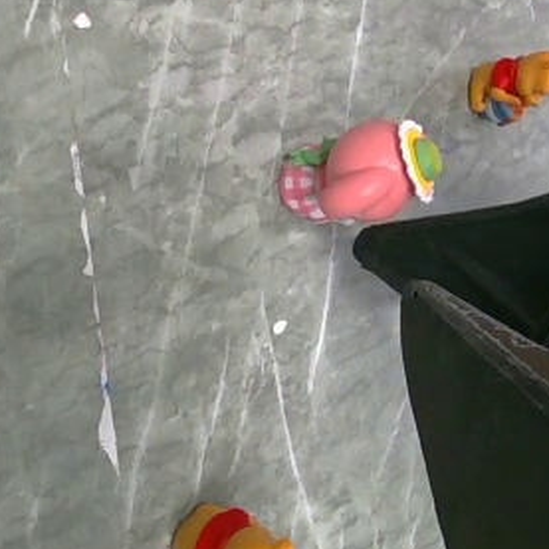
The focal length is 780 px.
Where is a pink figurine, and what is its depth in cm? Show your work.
Location: (359, 177)
Edge pixels: (282, 171), (440, 171)
Size in the image = 440 - 282 = 158 px
Real size ~ 6.3 cm
Distance from the camera = focal length * real size / size in the image = 780 * 6.3 / 158 = 31.1 cm
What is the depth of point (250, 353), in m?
0.304
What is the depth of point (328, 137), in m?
0.344
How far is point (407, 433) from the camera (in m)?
0.364
